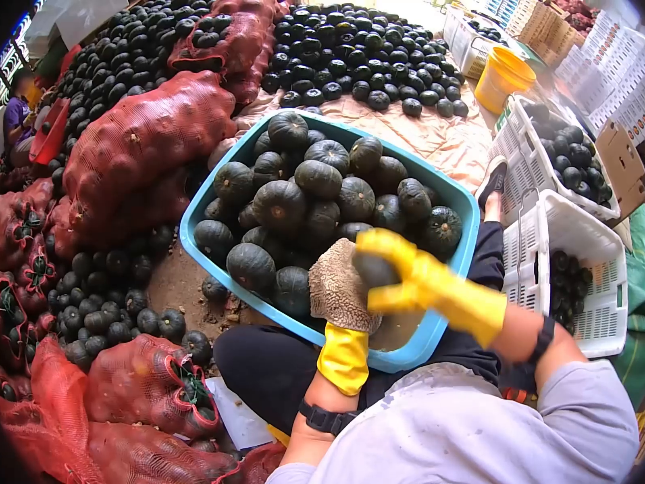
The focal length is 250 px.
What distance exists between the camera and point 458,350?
46.3 centimetres

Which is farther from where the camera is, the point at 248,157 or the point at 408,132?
the point at 408,132

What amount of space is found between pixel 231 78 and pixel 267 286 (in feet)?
3.201

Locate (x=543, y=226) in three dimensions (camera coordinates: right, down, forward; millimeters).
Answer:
(565, -37, 445)

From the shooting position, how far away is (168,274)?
2.556ft

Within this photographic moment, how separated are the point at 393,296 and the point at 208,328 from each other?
651 mm

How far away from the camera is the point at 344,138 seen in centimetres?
56.0

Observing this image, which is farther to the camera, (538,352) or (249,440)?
(249,440)

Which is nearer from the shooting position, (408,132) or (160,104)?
(160,104)

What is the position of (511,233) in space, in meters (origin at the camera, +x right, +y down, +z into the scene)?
(0.609, -0.025, 0.634)

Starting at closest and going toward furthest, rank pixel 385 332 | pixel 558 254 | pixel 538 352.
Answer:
1. pixel 538 352
2. pixel 385 332
3. pixel 558 254

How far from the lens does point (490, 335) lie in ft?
0.910

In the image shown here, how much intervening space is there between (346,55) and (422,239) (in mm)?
1000

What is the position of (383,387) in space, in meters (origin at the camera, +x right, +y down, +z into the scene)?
(0.102, 0.250, 0.364)

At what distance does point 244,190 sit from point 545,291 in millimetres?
724

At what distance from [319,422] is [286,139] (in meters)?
0.544

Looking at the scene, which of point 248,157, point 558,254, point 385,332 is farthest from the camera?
point 558,254

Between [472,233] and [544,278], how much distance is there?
0.233 metres

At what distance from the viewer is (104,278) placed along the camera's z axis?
0.632m

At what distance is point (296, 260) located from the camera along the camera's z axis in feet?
1.800

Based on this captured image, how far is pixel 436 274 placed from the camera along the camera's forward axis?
1.100 ft

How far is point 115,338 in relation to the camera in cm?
55.1

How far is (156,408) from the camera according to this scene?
1.383 ft
